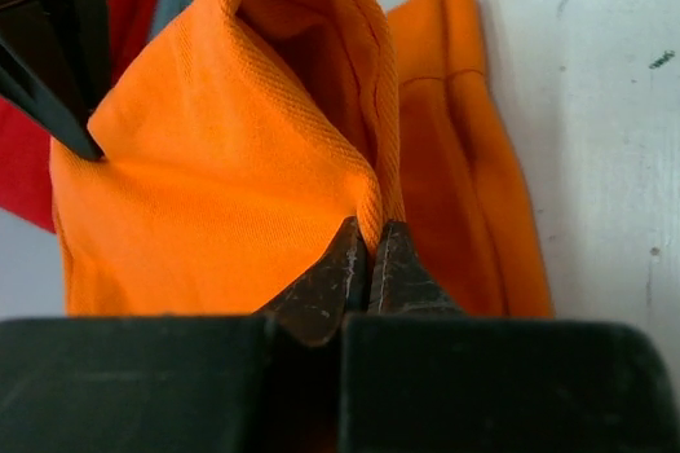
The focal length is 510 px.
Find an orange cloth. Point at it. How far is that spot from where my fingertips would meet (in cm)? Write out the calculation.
Where the fingertips would meet: pixel (380, 233), depth ~ 14.9 cm
Orange cloth: pixel (246, 132), depth ~ 15.1 cm
Forward = object depth - fingertip depth = 15.1 - 14.9 = 0.2 cm
Right of the fingertips ~ -4.0 cm
Down from the fingertips ~ -3.0 cm
Distance = sqrt(forward**2 + right**2 + down**2) = sqrt(0.2**2 + (-4.0)**2 + (-3.0)**2) = 5.0 cm
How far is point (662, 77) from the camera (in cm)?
16.3
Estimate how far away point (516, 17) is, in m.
0.206
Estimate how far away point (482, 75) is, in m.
0.209
